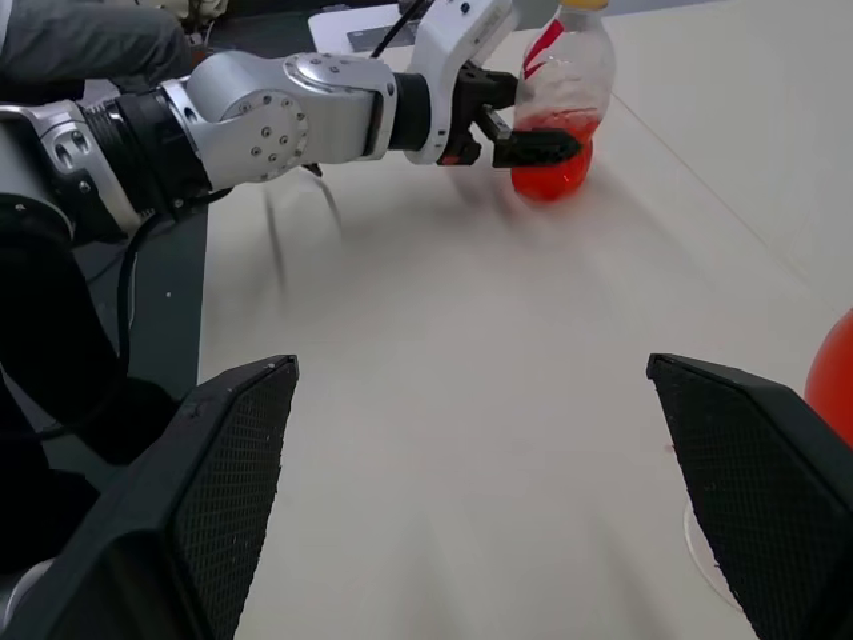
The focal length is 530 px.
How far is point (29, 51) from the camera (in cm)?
107.1
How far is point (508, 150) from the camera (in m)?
0.346
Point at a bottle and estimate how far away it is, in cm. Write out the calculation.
Pixel: (567, 74)
Edge pixels: (518, 90), (606, 108)
Size in the image = sqrt((606 - 518)**2 + (108 - 90)**2) = 90 px
Physical size ~ 5.9 cm
Depth = focal length * physical size / size in the image = 530 * 5.9 / 90 = 34.7 cm
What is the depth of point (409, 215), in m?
0.384
